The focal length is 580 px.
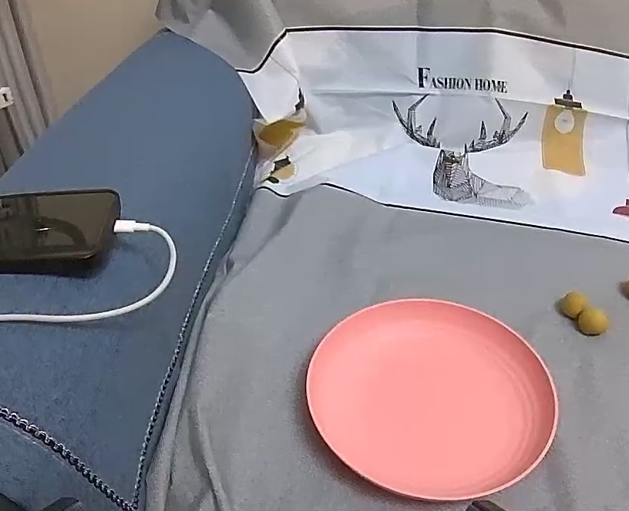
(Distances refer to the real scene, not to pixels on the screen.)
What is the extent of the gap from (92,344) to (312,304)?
241 mm

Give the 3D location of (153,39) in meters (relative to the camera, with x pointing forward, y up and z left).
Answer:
(0.728, 0.303, 0.212)

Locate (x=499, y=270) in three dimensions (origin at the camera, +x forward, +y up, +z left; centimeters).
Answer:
(57.8, -1.1, -19.2)

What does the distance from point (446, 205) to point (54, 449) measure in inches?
20.53

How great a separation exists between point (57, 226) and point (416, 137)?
1.737 feet

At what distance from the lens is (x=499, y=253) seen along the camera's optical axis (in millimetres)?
599

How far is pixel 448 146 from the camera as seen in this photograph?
747 millimetres

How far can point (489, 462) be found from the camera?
0.392 meters

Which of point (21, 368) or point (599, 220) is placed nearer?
point (21, 368)

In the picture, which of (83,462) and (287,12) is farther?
(287,12)

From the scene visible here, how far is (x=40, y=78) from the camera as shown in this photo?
1.007 m

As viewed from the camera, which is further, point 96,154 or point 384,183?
point 384,183

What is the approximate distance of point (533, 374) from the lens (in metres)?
0.442

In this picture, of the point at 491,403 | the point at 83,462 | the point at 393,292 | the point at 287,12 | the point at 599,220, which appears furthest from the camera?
the point at 287,12

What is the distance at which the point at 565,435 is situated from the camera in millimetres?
414

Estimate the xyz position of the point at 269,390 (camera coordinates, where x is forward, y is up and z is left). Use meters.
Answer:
(0.443, -0.106, 0.035)

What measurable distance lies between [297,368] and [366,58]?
0.460 metres

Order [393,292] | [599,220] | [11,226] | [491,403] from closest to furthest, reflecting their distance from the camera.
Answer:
[11,226], [491,403], [393,292], [599,220]

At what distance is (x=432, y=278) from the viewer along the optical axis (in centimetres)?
56.7

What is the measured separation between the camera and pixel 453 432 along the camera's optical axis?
41.5 centimetres

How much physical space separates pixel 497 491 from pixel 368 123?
0.544m

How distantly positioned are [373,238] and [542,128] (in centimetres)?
32.1

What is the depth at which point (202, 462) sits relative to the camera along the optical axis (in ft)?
1.242
